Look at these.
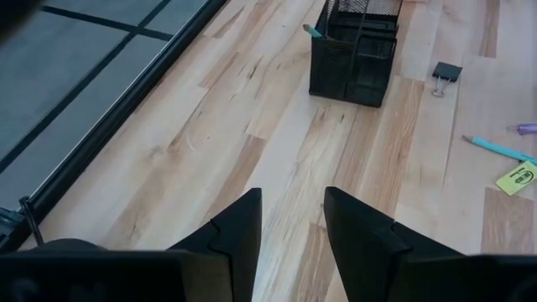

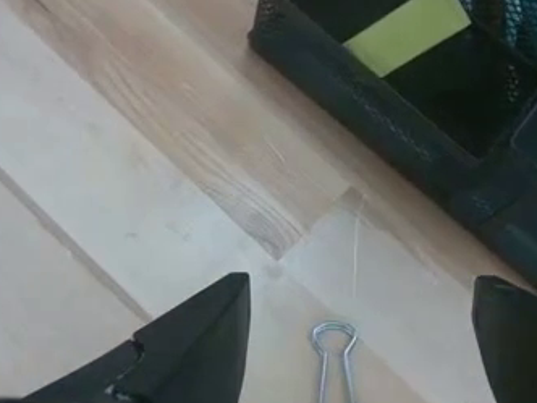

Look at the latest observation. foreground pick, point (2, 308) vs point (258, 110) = Point (2, 308).
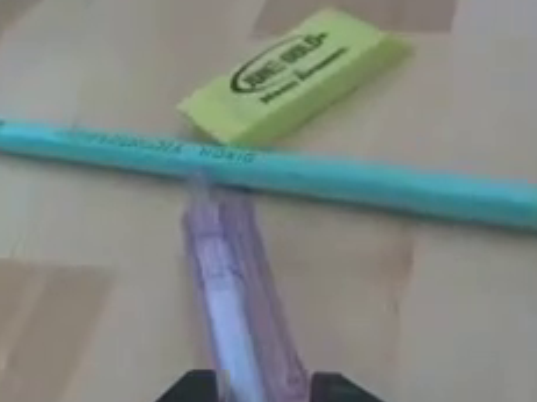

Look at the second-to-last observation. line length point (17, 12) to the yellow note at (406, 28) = 15 cm.
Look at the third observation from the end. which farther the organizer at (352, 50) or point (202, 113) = Point (202, 113).
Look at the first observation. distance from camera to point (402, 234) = 7 cm.
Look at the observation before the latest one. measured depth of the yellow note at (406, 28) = 21 cm.
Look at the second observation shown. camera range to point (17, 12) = 21 cm.
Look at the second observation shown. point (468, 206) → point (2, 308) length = 17 cm.
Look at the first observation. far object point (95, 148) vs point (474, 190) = Point (95, 148).
